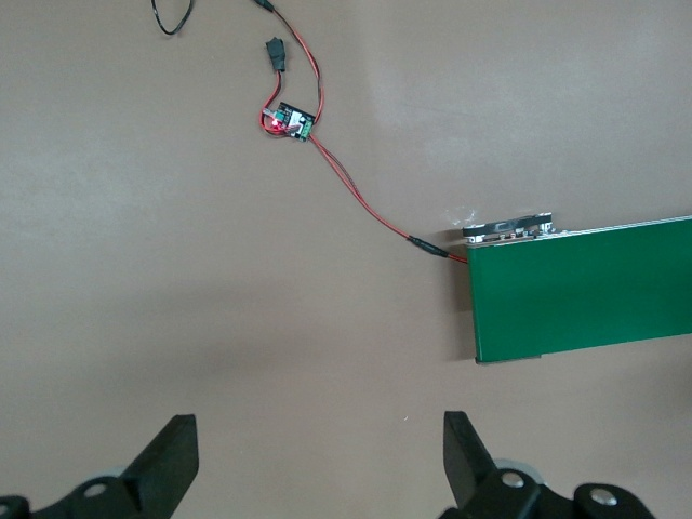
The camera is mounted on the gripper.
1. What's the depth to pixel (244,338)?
0.60 meters.
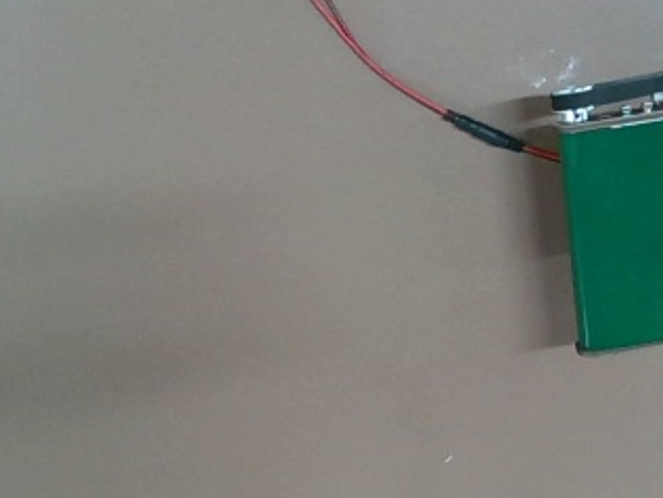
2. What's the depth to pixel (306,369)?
0.61 meters.
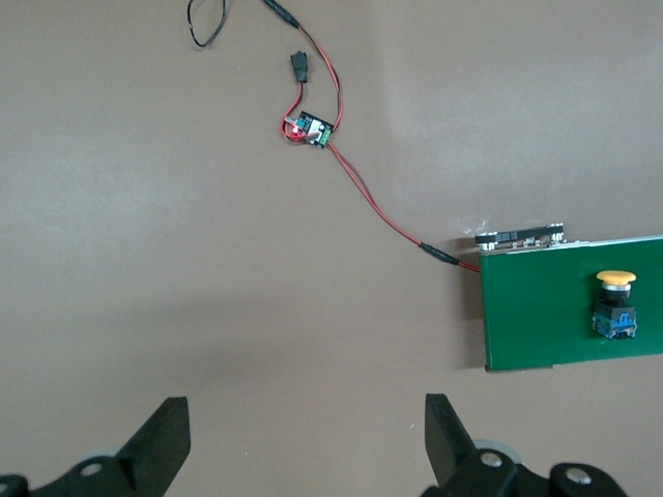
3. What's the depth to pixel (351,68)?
0.54 meters.
